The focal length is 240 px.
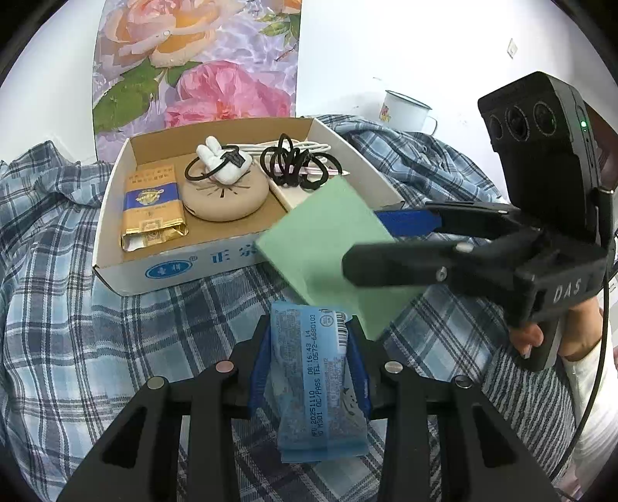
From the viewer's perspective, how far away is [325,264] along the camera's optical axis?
13.5cm

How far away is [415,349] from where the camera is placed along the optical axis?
149 millimetres

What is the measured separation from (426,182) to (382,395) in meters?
0.284

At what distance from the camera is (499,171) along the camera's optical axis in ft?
3.423

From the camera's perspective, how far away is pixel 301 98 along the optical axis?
0.395m

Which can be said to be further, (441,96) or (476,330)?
(441,96)

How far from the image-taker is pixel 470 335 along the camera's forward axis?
161mm

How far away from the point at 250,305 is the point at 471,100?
0.964 meters

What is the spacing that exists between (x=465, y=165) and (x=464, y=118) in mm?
498

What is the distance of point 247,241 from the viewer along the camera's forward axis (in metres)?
0.139

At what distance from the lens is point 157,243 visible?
15.9cm

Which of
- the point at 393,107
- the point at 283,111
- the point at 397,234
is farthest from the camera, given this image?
the point at 393,107

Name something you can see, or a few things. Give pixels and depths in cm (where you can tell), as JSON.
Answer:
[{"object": "plaid cloth", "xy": [77, 309]}, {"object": "blue tissue packet", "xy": [317, 382], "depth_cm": 8.4}, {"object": "cardboard box", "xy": [115, 266], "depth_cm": 10.2}, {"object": "green sponge sheet", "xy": [328, 247], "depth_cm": 13.6}]

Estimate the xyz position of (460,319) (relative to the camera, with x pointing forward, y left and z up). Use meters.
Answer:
(0.170, -0.131, -0.051)

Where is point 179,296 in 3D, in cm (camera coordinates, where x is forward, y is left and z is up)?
(14.4, 8.9, -2.5)

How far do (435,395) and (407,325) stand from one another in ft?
0.338

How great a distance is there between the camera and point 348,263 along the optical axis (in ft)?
0.304

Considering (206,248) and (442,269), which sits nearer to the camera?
(442,269)
